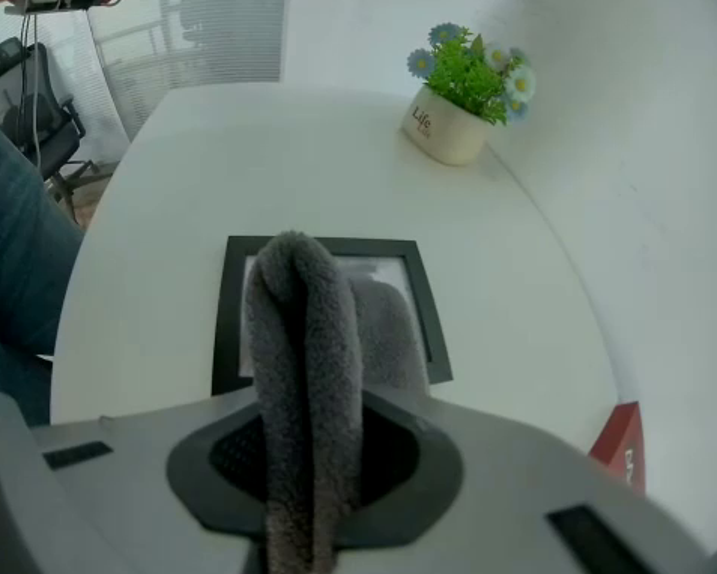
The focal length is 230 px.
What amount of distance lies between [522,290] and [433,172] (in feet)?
0.592

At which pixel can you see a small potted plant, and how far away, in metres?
[469,84], 0.214 metres

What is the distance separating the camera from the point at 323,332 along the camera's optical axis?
68mm

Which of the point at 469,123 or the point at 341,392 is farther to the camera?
the point at 469,123

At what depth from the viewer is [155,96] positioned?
766 mm

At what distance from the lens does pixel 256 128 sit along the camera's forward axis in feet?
0.737

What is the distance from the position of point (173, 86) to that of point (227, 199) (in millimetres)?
1603

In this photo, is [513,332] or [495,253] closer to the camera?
[513,332]

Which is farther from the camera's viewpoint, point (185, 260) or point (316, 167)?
point (316, 167)

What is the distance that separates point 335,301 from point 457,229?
8.36 inches

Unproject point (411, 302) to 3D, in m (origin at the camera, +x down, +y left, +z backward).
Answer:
(0.012, -0.040, -0.173)

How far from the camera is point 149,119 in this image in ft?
0.615

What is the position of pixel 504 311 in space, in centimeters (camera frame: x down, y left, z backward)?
(2.5, -14.1, -20.7)

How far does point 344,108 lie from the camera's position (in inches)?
11.91

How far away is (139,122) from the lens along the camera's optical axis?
0.825m

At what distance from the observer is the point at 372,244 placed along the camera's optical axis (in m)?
0.182

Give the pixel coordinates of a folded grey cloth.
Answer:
(302, 370)

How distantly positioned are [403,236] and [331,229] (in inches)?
2.67

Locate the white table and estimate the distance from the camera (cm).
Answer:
(170,173), 16.3 cm

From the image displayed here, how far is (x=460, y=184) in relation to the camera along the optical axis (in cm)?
28.5
